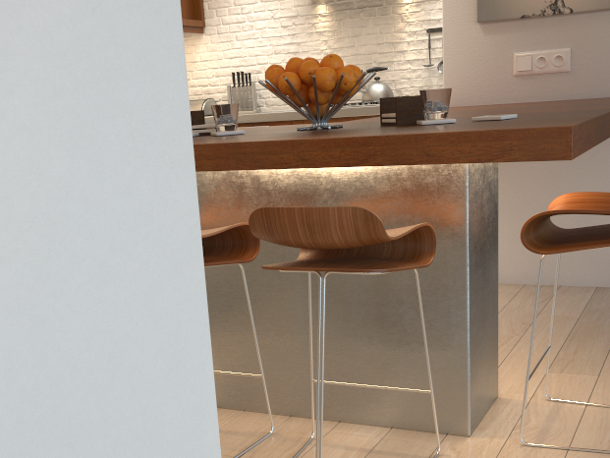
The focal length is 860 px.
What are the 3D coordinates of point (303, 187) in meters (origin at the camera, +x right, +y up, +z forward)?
(-0.01, 0.12, 2.64)

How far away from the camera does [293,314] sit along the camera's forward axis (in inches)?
107

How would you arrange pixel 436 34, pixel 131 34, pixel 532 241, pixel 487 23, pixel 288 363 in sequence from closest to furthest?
1. pixel 131 34
2. pixel 532 241
3. pixel 288 363
4. pixel 487 23
5. pixel 436 34

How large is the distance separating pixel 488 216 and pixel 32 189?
2.16 meters

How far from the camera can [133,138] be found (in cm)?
77

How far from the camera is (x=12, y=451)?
2.04 ft

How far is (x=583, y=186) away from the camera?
170 inches

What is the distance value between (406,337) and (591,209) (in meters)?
0.64

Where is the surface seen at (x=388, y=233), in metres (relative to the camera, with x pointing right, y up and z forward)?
(0.21, -0.01, 2.21)

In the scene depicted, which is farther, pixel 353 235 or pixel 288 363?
pixel 288 363

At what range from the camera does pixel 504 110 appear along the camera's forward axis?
10.9 feet

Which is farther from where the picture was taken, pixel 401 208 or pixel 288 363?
pixel 288 363

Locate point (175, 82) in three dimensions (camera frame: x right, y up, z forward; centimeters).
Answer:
(-12, 14, 83)

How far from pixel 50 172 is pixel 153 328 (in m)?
0.19

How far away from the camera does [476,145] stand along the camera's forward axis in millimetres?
1997

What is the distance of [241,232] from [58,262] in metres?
1.89

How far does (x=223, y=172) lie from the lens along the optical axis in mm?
2752

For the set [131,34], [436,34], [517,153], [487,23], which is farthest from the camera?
[436,34]

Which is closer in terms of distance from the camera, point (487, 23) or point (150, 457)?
point (150, 457)

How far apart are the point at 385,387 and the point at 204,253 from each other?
2.21 feet

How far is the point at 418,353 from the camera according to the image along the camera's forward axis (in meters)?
2.57

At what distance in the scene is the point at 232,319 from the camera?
2828 mm

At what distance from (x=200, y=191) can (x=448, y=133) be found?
3.37 feet
